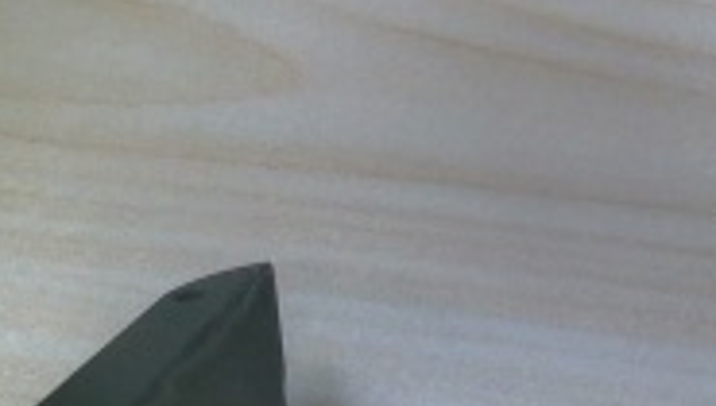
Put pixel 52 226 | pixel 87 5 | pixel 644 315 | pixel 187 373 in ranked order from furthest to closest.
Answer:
1. pixel 87 5
2. pixel 52 226
3. pixel 644 315
4. pixel 187 373

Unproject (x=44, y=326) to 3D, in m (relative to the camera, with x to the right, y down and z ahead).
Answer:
(-0.041, 0.017, 0.125)

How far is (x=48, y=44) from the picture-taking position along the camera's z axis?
0.15 metres

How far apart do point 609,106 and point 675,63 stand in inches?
0.54

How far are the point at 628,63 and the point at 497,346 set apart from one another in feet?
0.17

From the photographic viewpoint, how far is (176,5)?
15.2cm

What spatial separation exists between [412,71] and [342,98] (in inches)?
0.46

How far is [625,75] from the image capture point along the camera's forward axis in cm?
12.8

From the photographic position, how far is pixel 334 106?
0.444 feet

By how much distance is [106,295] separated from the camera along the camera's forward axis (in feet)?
0.41

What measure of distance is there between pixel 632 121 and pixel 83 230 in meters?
0.08

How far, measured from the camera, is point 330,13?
5.73 inches

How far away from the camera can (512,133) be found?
12.7 centimetres

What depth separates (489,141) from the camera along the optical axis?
4.99 inches

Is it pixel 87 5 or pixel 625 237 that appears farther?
pixel 87 5

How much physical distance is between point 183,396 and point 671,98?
8.7 cm

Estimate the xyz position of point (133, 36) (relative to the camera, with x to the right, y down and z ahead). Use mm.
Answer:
(-35, -27, 150)

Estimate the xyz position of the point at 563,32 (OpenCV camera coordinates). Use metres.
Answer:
(0.033, -0.028, 0.135)

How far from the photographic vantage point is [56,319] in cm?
12.5

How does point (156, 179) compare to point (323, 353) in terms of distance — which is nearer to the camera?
point (323, 353)

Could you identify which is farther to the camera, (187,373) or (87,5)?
(87,5)

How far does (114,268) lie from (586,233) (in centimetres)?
6.7

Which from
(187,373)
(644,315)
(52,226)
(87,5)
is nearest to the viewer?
(187,373)
